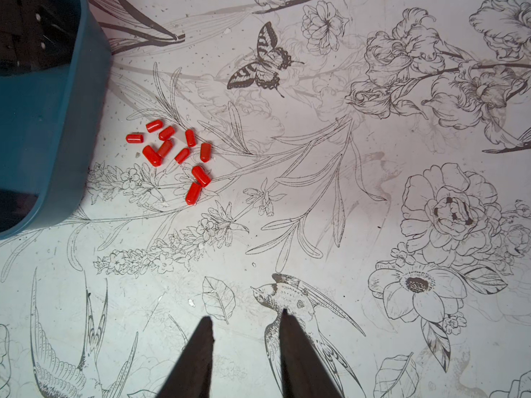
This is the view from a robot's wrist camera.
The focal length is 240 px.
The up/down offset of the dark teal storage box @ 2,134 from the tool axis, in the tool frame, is 2 centimeters up.
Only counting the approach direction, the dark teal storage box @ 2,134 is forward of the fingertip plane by 22 centimeters.
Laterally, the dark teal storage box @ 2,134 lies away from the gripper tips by 29 centimeters to the left.
